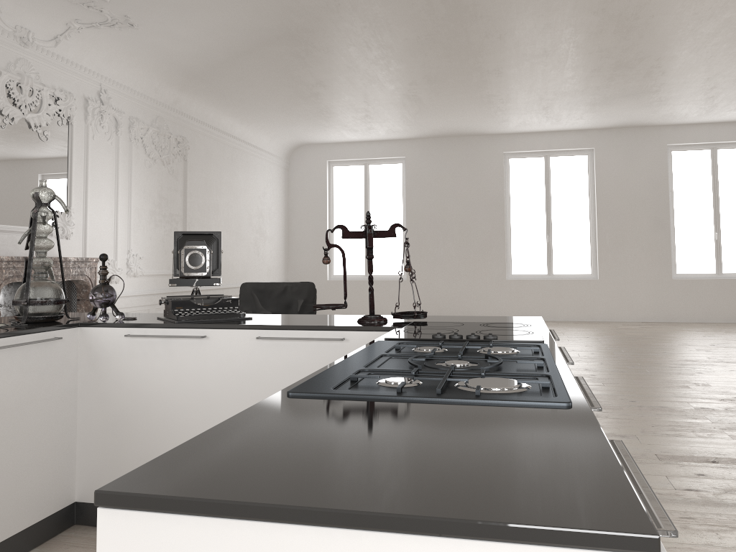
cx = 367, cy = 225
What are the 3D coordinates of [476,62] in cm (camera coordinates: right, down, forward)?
(144, -216, 847)

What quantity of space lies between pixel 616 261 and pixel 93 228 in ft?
31.4

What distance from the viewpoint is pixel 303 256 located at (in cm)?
1394

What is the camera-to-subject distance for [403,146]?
1359 cm

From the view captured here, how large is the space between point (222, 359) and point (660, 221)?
11.6m

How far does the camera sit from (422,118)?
11630mm

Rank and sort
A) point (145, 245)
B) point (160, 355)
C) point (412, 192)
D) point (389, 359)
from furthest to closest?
1. point (412, 192)
2. point (145, 245)
3. point (160, 355)
4. point (389, 359)

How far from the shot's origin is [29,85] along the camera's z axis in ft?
21.4

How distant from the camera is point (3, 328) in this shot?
2.58 metres

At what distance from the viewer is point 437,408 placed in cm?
108

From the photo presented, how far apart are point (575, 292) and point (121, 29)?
31.2 ft

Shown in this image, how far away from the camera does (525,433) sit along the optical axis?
3.00 ft

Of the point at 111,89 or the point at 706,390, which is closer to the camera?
the point at 706,390

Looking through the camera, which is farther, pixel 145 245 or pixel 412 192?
pixel 412 192

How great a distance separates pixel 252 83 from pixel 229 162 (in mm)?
2223

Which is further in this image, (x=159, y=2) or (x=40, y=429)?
(x=159, y=2)

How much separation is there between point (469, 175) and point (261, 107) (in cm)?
473

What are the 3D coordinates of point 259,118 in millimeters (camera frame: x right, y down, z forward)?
(-1957, -1935, 11495)

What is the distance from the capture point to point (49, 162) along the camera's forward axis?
6845 millimetres

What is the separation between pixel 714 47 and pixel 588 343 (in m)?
4.22

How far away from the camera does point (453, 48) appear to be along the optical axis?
25.9 feet

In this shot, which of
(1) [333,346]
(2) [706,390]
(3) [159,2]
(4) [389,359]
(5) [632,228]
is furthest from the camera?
(5) [632,228]

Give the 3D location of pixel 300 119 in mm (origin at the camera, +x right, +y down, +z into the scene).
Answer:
(-1233, -1936, 11659)
